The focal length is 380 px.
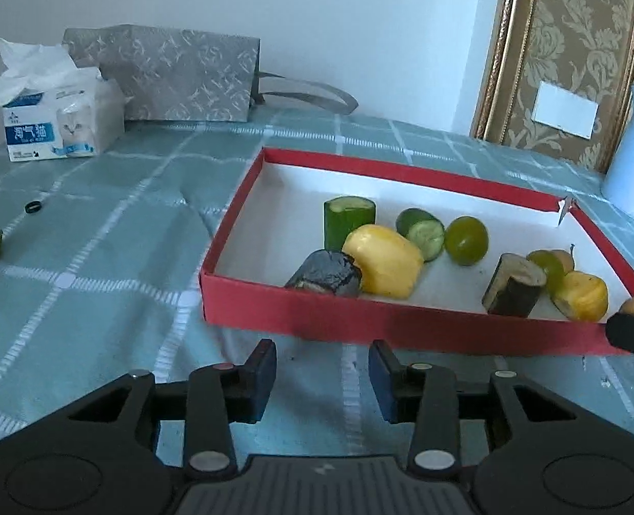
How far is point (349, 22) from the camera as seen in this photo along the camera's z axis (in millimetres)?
664

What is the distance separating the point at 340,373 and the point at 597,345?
16.8 cm

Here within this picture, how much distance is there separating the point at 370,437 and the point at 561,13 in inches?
33.14

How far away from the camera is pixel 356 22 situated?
66.4 cm

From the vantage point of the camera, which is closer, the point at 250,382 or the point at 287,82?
the point at 250,382

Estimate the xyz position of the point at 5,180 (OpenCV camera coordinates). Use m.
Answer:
(-0.329, -0.081, 0.299)

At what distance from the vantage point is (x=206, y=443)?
65 millimetres

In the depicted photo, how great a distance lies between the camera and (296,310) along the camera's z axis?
18.1cm

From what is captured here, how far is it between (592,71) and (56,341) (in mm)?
971

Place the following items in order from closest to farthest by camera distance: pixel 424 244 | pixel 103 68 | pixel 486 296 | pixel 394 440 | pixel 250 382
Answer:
1. pixel 250 382
2. pixel 394 440
3. pixel 486 296
4. pixel 424 244
5. pixel 103 68

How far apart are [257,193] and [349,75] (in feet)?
1.775

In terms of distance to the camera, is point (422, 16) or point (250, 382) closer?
point (250, 382)

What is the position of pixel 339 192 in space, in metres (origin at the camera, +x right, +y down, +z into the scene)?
(0.020, -0.058, 0.340)

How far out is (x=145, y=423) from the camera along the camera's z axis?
7.5 cm

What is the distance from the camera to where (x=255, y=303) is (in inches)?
7.10

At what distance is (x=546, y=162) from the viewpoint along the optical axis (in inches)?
23.56

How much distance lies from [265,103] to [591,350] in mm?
587

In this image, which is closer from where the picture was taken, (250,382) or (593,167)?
(250,382)

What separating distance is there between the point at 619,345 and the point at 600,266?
16.7 cm

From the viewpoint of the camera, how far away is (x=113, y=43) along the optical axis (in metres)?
0.402

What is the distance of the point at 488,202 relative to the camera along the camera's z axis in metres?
0.344

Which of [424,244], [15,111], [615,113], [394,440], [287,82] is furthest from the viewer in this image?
[615,113]

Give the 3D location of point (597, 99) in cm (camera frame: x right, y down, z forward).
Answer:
(63.1, -35.7, 63.8)
